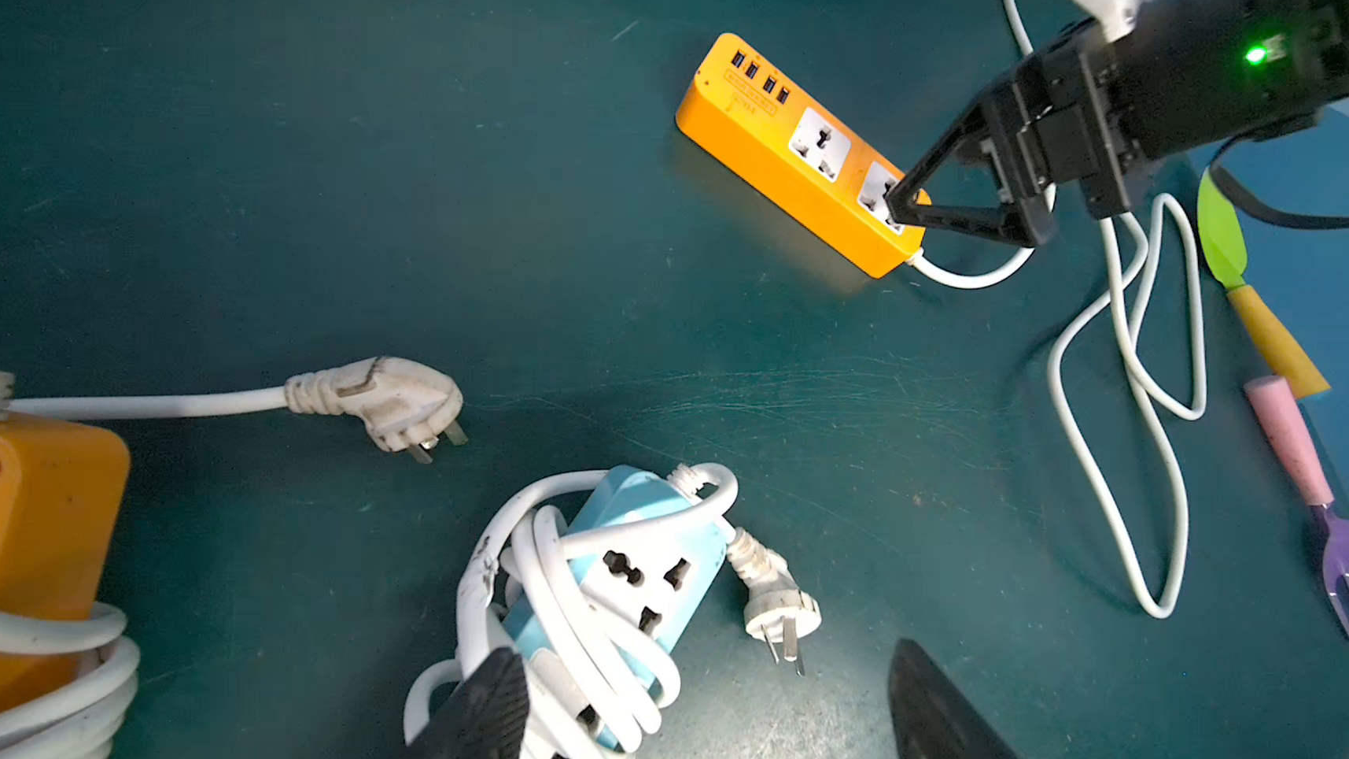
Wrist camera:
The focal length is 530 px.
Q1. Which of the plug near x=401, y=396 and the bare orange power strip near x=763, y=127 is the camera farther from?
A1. the bare orange power strip

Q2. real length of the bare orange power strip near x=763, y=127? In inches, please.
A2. 6.1 in

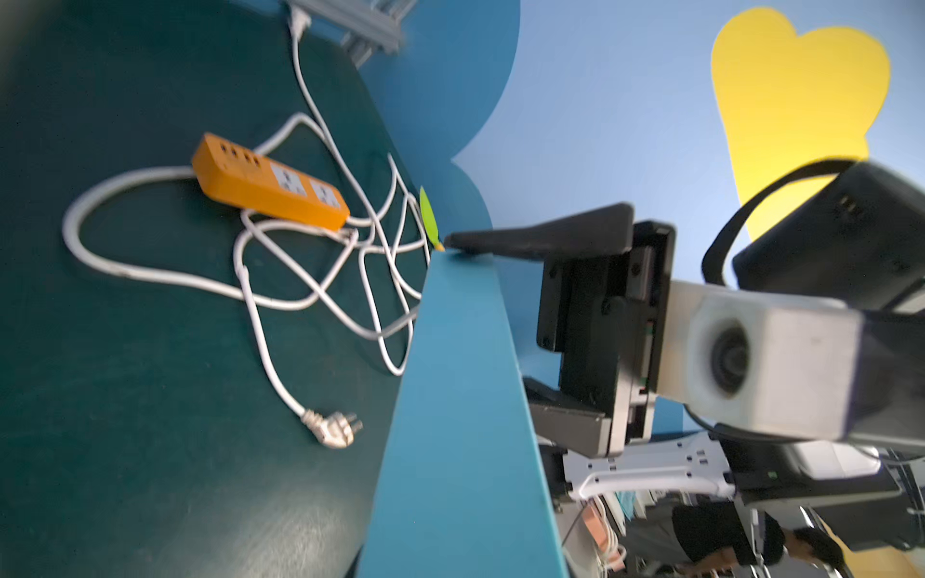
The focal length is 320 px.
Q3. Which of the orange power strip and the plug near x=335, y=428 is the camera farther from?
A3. the plug

